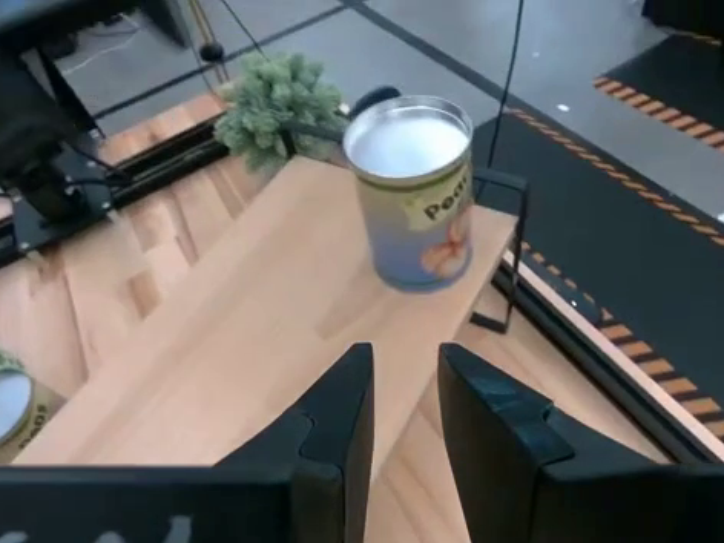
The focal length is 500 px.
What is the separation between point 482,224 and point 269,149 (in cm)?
29.7

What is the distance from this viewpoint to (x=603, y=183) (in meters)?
1.659

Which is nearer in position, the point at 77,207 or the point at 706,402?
the point at 77,207

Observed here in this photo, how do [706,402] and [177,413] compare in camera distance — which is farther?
[706,402]

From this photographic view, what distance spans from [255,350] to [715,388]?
1.315m

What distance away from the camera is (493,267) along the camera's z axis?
1.069 ft

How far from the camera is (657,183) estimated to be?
5.308 ft

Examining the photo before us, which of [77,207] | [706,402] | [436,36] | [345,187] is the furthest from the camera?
[436,36]

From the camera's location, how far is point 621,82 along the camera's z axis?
1961mm

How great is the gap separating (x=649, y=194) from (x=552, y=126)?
461 mm

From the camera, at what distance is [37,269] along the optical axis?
620 millimetres

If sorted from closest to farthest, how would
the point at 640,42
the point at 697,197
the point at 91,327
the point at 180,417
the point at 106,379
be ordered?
the point at 180,417 < the point at 106,379 < the point at 91,327 < the point at 697,197 < the point at 640,42

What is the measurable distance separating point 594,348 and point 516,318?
75 mm

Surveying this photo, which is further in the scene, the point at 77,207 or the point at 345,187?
the point at 77,207

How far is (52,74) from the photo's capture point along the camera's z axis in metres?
1.275

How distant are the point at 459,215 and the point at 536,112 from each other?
6.162 ft

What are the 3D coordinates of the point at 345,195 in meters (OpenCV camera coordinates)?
(-0.013, -0.059, 0.390)

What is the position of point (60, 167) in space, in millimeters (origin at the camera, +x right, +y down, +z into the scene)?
(-393, -135, 646)

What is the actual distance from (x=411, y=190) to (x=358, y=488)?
190 mm

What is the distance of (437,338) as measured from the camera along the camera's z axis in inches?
11.80

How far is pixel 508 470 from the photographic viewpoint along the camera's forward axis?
2.78 inches

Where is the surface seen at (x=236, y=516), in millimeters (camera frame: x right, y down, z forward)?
(-9, 18, 36)

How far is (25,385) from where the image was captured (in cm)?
38.9
